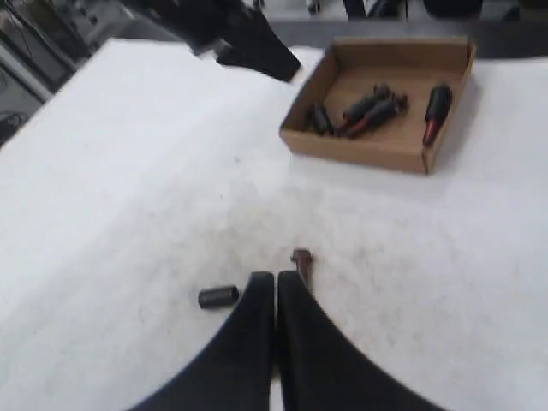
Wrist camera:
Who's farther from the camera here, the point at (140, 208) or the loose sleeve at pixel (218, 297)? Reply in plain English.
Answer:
The point at (140, 208) sits farther back.
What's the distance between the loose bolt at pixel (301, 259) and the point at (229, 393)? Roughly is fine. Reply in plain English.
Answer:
About 12 inches apart.
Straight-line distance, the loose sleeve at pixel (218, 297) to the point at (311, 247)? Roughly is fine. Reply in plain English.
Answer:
4 inches
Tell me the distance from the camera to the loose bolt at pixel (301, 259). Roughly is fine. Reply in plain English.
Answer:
Approximately 15 inches.
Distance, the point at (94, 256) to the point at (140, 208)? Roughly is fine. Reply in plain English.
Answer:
It comes to 3 inches.
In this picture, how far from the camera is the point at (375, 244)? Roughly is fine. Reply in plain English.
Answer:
The point at (375, 244) sits about 14 inches away.
